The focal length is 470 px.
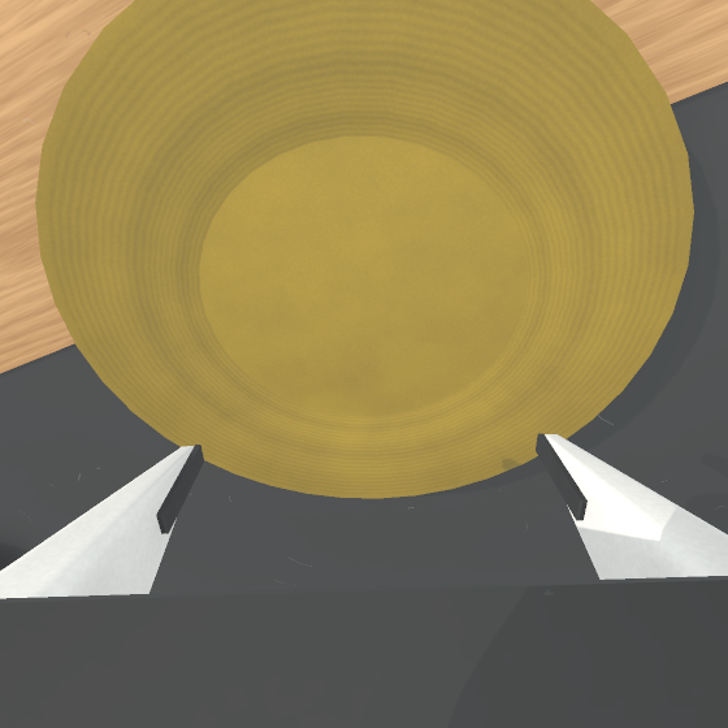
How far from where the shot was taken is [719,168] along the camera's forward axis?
139 mm

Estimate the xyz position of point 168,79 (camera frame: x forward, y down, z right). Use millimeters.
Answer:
(112, -69, -47)

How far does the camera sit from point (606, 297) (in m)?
0.153

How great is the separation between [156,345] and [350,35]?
11.8 centimetres

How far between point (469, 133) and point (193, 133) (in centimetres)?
7.4

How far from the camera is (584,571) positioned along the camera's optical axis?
0.308 meters

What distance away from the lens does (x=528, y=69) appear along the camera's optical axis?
0.362 feet

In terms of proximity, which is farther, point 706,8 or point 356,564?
point 356,564

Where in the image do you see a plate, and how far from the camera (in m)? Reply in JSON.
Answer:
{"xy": [364, 230], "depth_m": 0.148}

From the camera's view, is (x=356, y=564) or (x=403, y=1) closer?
(x=403, y=1)

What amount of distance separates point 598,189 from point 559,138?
0.019 m

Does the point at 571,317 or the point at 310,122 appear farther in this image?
the point at 571,317

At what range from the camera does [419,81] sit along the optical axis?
0.378 feet

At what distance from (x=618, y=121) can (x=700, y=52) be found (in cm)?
3.0

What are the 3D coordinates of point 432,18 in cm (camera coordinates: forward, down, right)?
(10.4, -7.7, 1.5)

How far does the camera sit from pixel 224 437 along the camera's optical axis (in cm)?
20.1

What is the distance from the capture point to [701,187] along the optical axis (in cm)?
14.3

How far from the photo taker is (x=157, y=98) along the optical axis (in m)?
0.115
